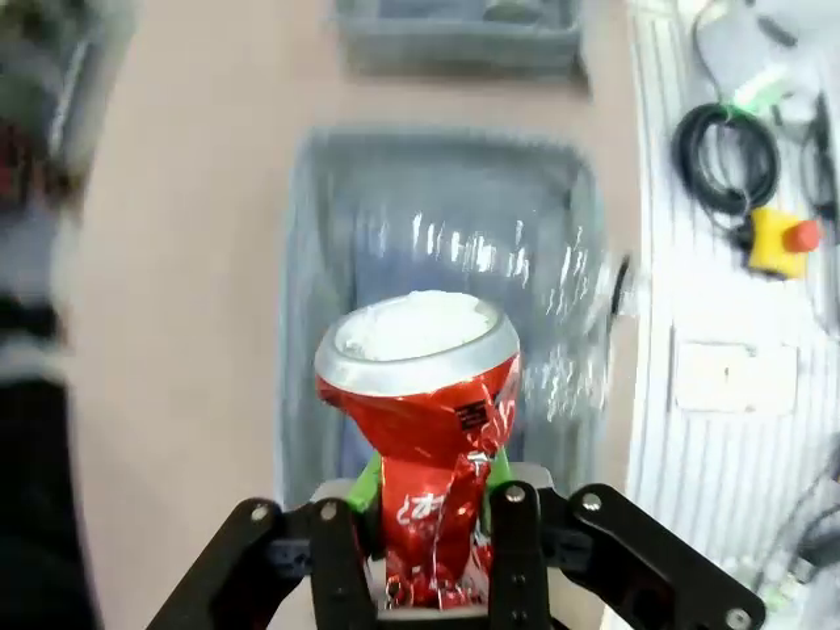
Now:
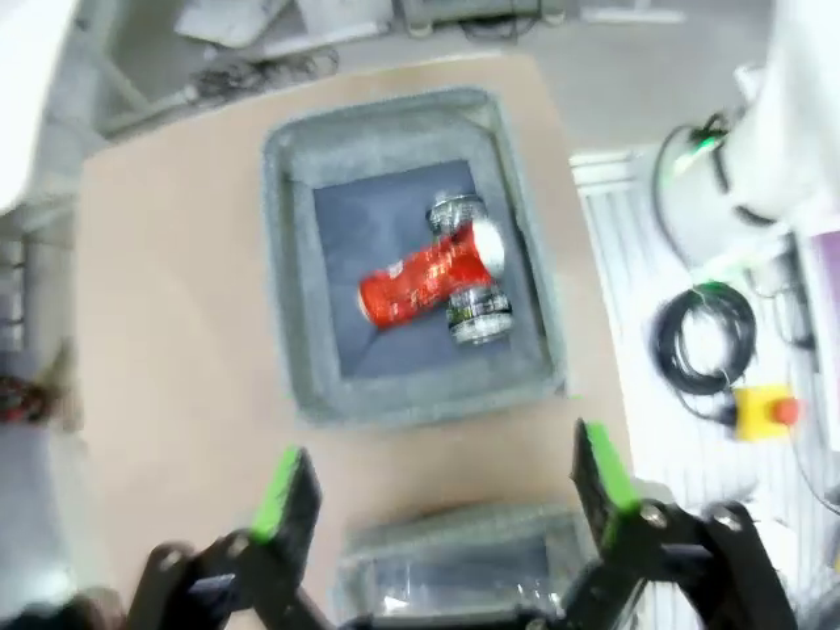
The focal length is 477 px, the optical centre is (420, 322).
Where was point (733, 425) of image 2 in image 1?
[748, 248]
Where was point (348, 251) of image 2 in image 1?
out of view
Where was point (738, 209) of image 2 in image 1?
[762, 23]
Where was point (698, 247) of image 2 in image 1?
[728, 72]
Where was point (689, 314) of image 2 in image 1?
[714, 127]
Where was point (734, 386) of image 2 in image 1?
[753, 212]
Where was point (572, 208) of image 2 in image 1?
out of view
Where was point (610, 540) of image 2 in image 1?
on the gripper
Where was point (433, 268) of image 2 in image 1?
out of view
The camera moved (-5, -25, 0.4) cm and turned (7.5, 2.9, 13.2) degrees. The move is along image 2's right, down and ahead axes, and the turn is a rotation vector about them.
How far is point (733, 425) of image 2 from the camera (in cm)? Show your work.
Match in image 1: (748, 248)
Lens distortion: too large to triangulate
Estimated depth: about 53.6 cm
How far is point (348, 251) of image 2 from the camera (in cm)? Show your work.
Match in image 1: out of view, so can't triangulate
Estimated depth: about 45.7 cm
